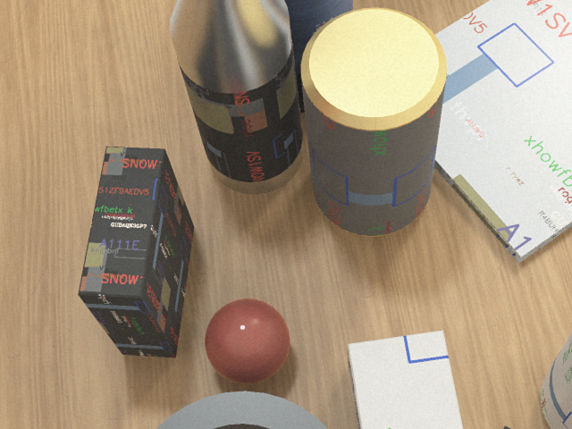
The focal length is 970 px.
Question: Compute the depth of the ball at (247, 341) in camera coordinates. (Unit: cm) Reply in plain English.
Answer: Looks like 46.8 cm.

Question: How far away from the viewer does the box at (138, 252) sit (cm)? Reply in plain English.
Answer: The camera is 44.0 cm from the box at (138, 252).

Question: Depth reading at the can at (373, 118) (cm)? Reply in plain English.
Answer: I'd estimate 42.4 cm.

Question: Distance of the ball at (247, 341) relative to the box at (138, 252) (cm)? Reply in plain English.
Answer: They're about 7.1 cm apart.

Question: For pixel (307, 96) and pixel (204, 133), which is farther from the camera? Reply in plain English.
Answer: Pixel (204, 133), I'd say.

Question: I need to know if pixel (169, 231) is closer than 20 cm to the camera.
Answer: No.

